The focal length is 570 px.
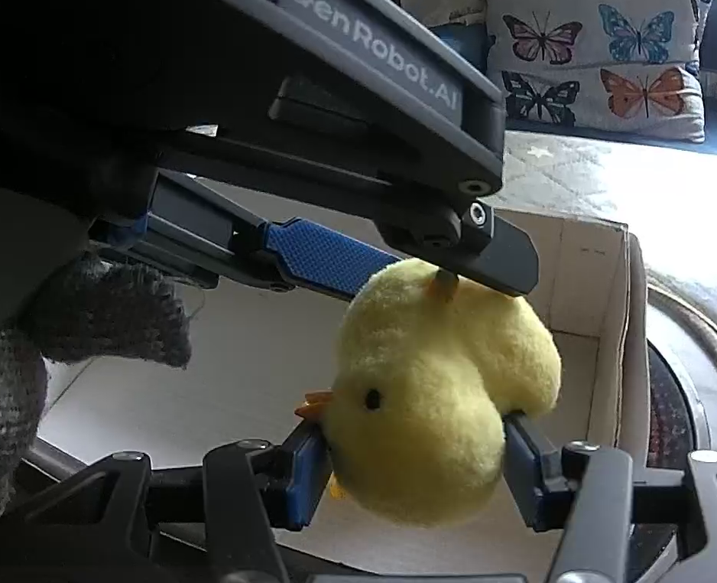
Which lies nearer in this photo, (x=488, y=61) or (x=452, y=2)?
(x=488, y=61)

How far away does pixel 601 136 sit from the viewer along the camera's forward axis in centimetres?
127.0

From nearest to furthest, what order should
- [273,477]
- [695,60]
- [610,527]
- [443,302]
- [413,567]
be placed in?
1. [610,527]
2. [273,477]
3. [443,302]
4. [413,567]
5. [695,60]

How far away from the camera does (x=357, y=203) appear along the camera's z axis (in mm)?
113

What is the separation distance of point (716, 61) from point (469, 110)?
173.5 cm

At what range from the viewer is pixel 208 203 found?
15.1 centimetres

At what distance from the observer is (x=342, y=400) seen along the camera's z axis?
0.119 meters

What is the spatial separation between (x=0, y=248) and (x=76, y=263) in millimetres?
15

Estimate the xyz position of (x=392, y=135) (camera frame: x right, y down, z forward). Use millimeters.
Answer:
(5, -25, 89)

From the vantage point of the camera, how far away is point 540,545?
0.615ft

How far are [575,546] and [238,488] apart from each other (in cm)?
4.9

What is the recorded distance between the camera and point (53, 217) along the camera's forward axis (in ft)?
0.286

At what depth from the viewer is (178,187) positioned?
144 millimetres

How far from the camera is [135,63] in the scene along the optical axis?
67 millimetres

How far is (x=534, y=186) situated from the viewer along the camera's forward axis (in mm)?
418

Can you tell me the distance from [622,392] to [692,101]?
4.537 feet

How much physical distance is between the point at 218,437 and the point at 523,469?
0.601 ft

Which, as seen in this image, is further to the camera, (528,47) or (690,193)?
(528,47)

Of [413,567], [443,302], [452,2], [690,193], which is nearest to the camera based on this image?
[443,302]

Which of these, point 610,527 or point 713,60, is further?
point 713,60

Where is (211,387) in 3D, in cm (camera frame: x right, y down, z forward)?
(-7.5, 4.9, 28.1)

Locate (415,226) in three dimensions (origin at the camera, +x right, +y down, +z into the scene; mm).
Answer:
(12, -14, 119)

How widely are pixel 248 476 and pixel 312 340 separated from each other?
0.214 metres
